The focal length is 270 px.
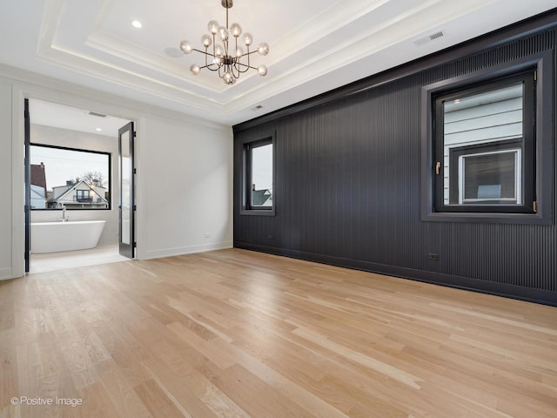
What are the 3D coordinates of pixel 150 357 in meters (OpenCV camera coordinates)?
(-0.79, 0.92, 1.64)

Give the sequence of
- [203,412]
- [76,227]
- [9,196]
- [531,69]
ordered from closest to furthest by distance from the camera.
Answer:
[203,412], [531,69], [9,196], [76,227]

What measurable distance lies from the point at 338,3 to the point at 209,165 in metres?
3.85

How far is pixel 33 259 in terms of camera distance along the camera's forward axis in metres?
4.93

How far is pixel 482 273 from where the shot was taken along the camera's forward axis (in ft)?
9.66

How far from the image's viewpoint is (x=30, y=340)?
1.86 meters

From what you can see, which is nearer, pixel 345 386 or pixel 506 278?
pixel 345 386

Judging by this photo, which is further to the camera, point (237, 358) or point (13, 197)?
point (13, 197)

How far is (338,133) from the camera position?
14.1 ft

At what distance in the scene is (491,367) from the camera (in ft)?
5.11

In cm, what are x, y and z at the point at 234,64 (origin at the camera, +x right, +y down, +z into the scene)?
(-52, -171, 313)

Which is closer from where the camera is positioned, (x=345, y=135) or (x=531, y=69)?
(x=531, y=69)

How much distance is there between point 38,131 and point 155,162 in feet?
11.5

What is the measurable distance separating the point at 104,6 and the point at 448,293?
16.1ft

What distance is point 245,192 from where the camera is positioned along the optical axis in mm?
6059

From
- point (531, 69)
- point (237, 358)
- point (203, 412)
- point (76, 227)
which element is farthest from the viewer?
point (76, 227)

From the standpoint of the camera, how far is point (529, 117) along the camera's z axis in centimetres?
273

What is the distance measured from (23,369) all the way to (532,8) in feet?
15.7

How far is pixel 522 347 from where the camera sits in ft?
5.80

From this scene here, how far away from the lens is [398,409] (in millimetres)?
1219

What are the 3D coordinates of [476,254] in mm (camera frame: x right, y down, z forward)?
(2230, 515, 2986)

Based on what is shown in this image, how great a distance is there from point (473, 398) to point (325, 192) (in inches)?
133

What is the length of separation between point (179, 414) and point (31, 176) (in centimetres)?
745
